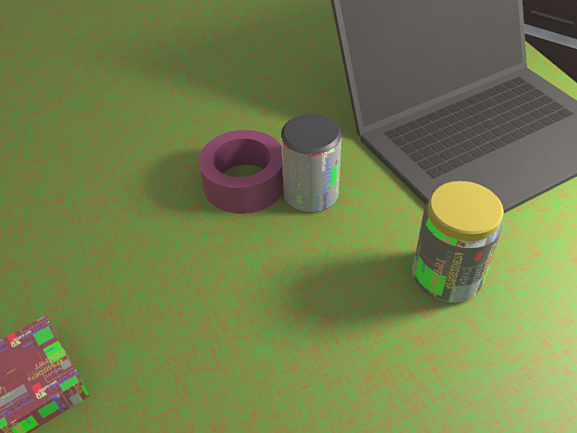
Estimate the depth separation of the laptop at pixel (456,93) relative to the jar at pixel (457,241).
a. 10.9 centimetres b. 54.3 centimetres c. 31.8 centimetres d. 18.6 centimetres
c. 31.8 centimetres
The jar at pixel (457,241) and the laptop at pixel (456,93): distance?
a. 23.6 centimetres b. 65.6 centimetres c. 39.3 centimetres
c. 39.3 centimetres
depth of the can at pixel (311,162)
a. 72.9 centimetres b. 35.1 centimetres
a. 72.9 centimetres
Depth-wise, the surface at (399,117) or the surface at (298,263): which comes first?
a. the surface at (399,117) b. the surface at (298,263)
b. the surface at (298,263)
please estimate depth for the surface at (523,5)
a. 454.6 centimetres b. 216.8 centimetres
b. 216.8 centimetres
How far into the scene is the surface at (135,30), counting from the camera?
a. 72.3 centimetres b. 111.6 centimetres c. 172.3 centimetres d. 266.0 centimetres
b. 111.6 centimetres
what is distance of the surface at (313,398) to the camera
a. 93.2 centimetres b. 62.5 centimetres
b. 62.5 centimetres
